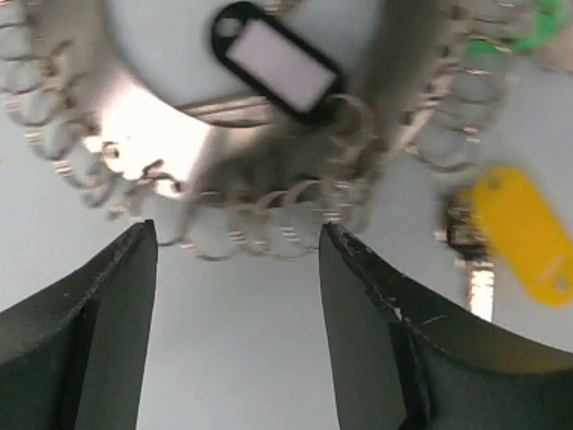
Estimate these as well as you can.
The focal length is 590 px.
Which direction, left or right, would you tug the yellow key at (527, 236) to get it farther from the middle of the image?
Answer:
Right
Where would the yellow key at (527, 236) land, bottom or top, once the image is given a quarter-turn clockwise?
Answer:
Bottom
